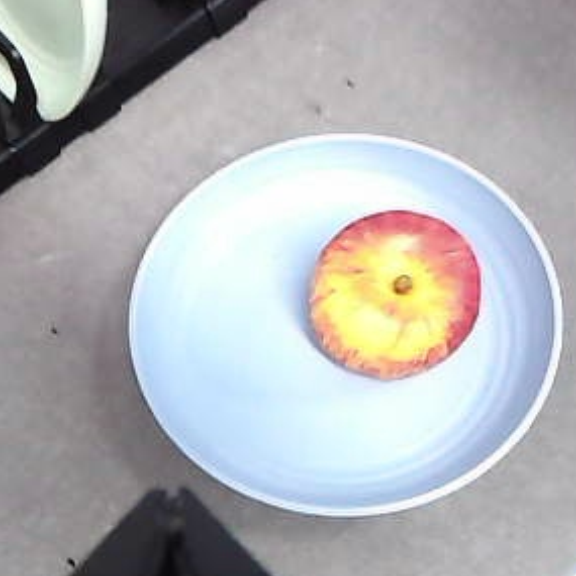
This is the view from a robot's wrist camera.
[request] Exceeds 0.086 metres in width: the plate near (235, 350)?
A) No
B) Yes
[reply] B) Yes
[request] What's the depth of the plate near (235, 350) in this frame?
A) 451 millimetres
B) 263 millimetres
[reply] A) 451 millimetres
